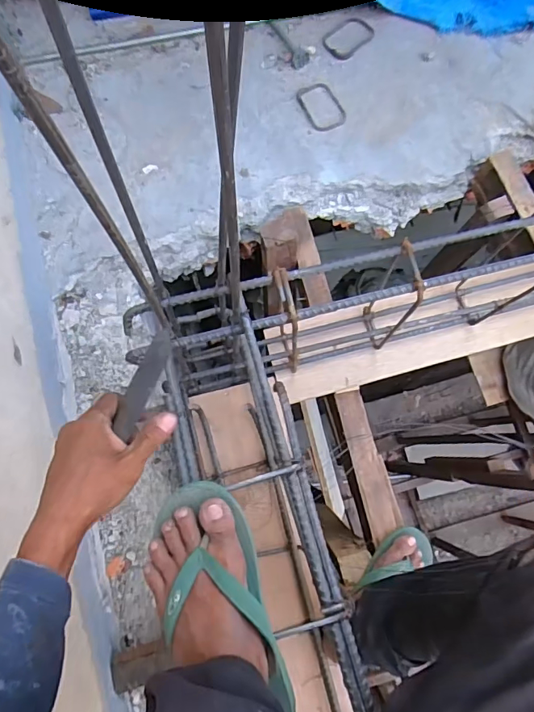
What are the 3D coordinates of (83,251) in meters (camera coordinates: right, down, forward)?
(-0.400, -0.228, 1.023)

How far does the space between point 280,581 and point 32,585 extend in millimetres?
577

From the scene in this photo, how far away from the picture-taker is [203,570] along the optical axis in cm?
45.3

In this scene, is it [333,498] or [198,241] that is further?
[333,498]

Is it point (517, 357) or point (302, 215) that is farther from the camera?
point (517, 357)

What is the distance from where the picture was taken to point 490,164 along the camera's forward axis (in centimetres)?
103.2

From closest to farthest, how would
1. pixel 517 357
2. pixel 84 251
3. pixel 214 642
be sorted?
pixel 214 642
pixel 84 251
pixel 517 357

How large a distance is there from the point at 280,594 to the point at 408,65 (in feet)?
3.925

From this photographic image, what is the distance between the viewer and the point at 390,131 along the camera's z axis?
1079 mm

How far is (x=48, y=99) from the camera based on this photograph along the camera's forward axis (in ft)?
3.512

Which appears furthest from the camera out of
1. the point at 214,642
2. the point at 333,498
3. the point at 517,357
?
the point at 517,357

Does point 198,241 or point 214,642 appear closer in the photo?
point 214,642

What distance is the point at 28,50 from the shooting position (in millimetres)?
1100

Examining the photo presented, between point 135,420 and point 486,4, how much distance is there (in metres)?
1.343

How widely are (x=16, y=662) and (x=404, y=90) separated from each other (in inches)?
48.94

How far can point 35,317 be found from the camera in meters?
0.892

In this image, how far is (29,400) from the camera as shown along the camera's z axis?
2.534 feet

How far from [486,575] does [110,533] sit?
66.0cm

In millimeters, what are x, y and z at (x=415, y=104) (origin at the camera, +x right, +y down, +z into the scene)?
(342, -581, 1087)

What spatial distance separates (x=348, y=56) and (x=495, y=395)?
1467mm

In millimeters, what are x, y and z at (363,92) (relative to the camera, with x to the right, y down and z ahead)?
(227, -620, 1105)

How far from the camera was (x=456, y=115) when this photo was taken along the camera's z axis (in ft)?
3.483

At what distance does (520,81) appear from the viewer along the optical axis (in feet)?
3.666
